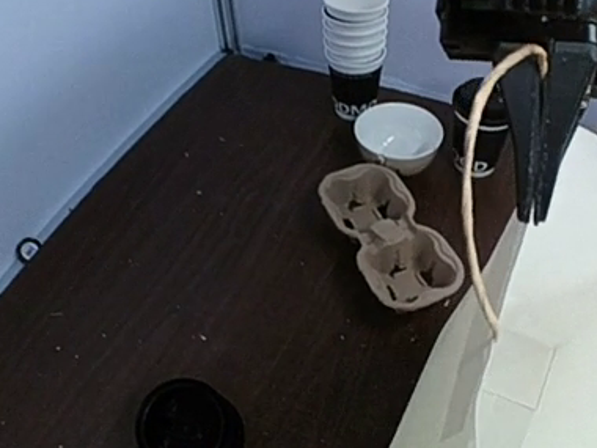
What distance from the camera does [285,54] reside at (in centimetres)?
97.2

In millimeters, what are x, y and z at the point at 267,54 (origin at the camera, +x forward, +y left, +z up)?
(986, 61, 327)

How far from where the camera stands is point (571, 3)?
0.426ft

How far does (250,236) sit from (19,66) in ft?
1.222

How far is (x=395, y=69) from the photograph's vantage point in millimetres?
889

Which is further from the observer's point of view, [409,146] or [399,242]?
[409,146]

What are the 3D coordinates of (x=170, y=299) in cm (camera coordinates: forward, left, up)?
(60.6, 15.1, -8.8)

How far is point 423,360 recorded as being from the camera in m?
0.531

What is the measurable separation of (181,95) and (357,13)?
0.365 metres

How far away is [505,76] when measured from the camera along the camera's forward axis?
0.208 metres

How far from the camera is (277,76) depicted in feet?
2.923

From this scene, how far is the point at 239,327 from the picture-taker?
1.882ft

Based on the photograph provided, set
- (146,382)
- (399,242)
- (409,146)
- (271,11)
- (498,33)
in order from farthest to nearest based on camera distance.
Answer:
1. (271,11)
2. (409,146)
3. (399,242)
4. (146,382)
5. (498,33)

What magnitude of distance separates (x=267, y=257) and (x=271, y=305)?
70 millimetres

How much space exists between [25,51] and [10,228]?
0.783ft

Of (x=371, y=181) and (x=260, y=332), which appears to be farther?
(x=371, y=181)

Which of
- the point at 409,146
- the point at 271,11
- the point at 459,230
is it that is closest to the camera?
the point at 459,230

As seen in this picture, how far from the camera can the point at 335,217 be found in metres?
0.610

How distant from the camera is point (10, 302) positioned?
61.5 centimetres

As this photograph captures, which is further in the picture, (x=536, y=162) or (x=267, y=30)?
(x=267, y=30)

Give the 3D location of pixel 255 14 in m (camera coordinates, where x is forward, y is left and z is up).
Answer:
(0.932, 0.083, 0.388)

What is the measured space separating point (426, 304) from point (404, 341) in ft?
0.173

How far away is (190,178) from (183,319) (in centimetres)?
23.0
